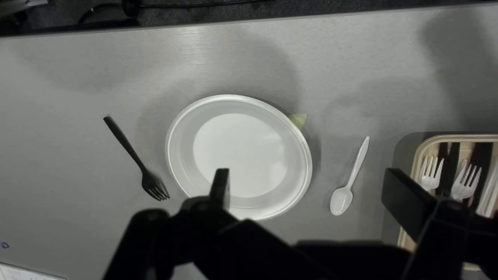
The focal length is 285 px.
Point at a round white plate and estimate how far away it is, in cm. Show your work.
Position in the image: (239, 151)
Edge pixels: (171, 124), (309, 184)
Size in pixels = sqrt((309 - 171)**2 + (184 - 124)**2) = 150 px
True size ~ 22.8 cm
Distance from the camera = focal length * true size / size in pixels = 285 * 22.8 / 150 = 43.3 cm
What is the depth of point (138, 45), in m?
0.398
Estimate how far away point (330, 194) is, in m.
0.457
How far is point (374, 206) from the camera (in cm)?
45.4
